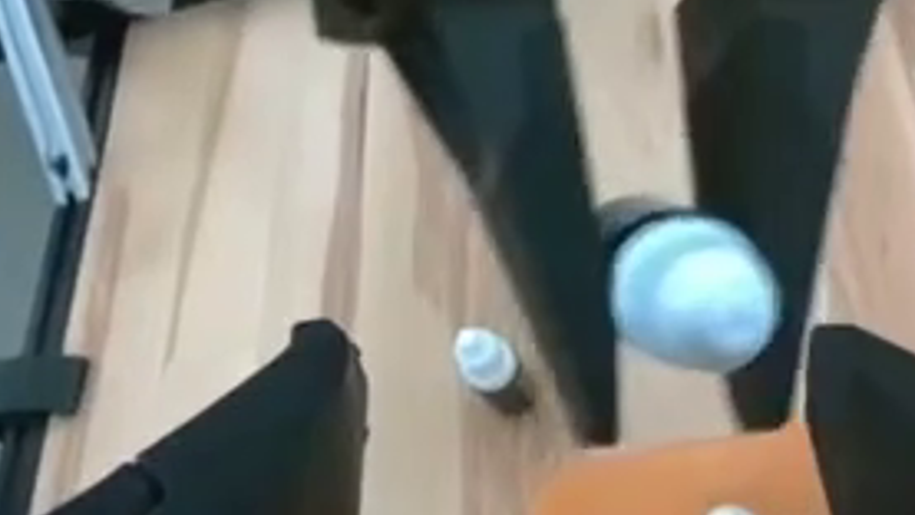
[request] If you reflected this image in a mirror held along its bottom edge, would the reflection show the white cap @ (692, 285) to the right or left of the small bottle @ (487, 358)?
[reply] right
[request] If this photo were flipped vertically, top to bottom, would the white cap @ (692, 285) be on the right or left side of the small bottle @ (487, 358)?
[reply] right
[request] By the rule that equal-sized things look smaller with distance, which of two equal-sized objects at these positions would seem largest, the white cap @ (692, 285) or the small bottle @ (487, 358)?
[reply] the white cap
